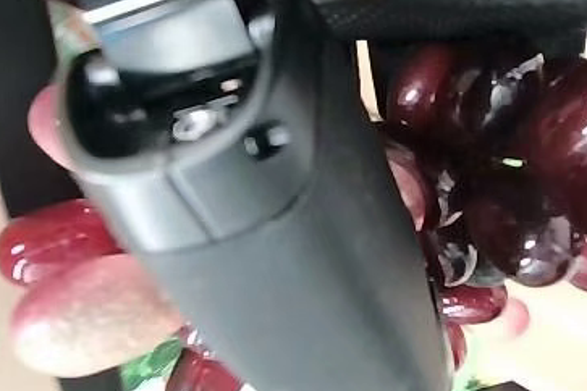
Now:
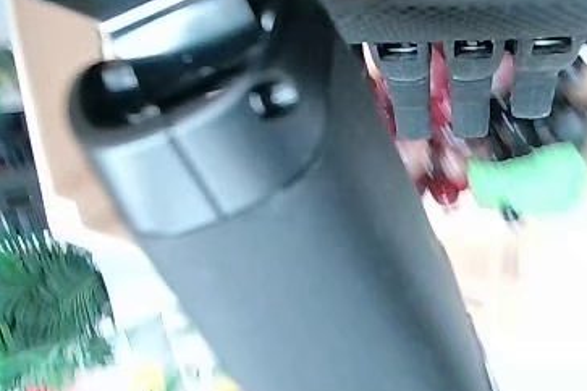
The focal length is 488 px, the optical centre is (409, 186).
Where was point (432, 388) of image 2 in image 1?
moved
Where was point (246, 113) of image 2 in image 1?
moved
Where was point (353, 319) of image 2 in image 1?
moved
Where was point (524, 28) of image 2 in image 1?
on the gripper
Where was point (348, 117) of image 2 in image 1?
on the gripper
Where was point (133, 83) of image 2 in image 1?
on the gripper
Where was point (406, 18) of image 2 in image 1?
on the gripper
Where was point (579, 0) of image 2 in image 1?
on the gripper
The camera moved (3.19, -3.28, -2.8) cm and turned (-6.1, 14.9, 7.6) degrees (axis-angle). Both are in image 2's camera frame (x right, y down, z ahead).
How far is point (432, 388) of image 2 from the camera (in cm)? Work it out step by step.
Match in image 1: it moved, so can't triangulate
Depth ≈ 7.2 cm
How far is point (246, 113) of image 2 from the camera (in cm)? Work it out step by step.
Match in image 1: it moved, so can't triangulate
Depth ≈ 4.8 cm
